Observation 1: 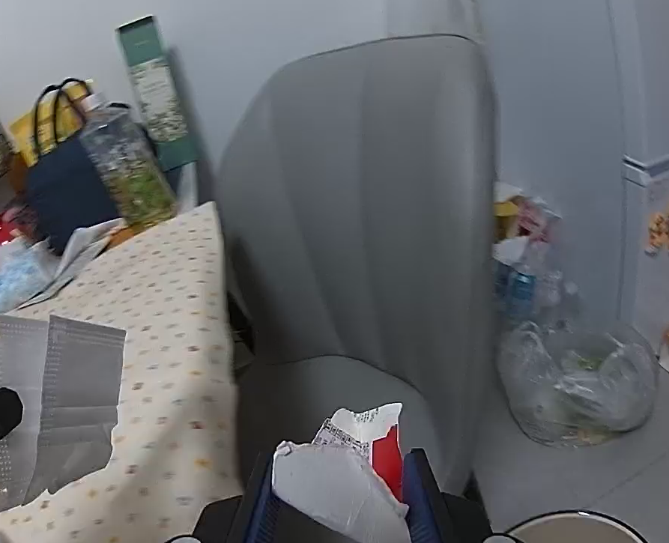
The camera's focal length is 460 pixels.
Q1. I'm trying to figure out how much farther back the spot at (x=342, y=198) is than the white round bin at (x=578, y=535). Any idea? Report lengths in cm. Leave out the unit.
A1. 19

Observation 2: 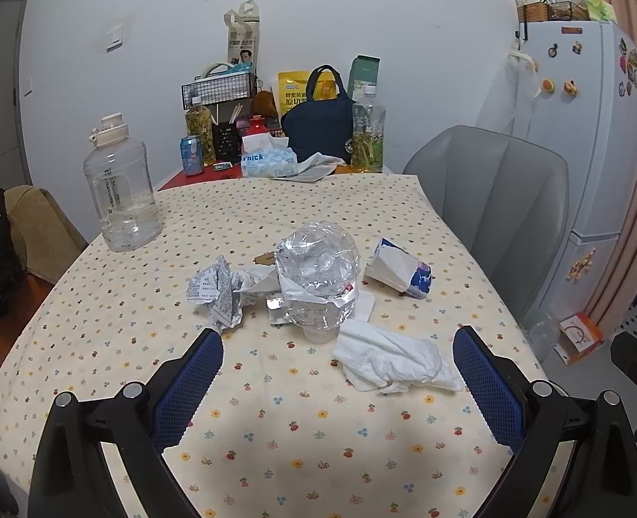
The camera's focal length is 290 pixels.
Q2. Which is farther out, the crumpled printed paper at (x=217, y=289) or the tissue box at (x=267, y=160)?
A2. tissue box

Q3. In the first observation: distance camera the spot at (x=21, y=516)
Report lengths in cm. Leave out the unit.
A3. 25

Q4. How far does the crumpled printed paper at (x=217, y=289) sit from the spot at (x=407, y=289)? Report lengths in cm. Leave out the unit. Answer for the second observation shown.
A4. 20

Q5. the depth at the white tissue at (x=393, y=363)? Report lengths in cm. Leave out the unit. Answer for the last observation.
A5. 20

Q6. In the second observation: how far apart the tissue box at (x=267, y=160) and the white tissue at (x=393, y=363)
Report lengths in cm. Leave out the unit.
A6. 59

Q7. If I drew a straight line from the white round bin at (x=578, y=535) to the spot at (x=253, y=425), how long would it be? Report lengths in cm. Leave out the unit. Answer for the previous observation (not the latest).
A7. 49

